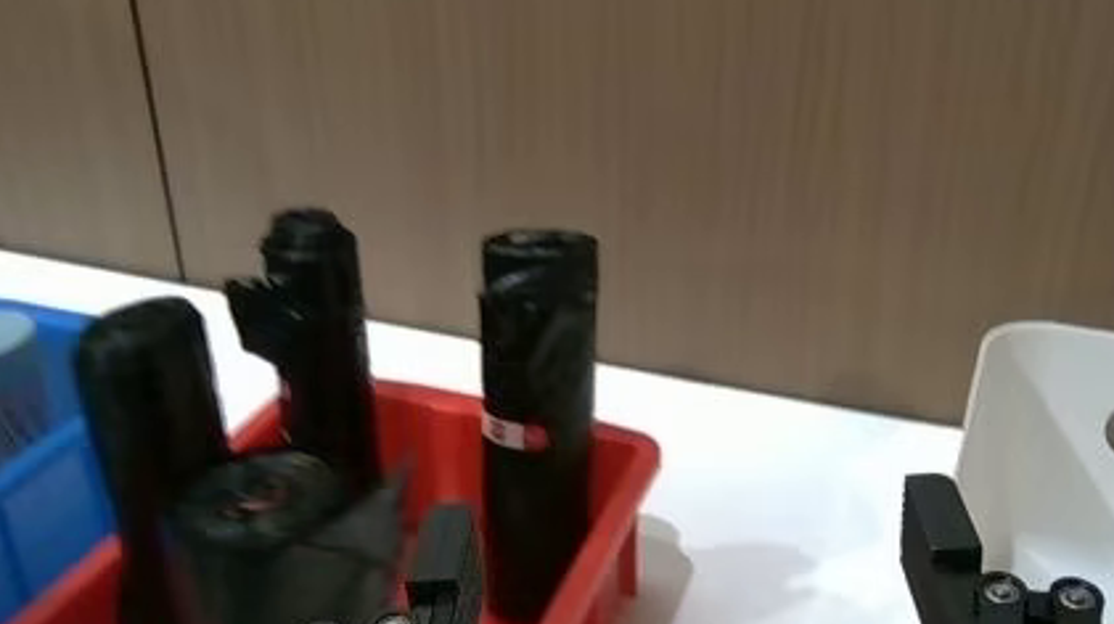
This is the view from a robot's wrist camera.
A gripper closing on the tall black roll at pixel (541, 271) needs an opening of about 1.6 inches.
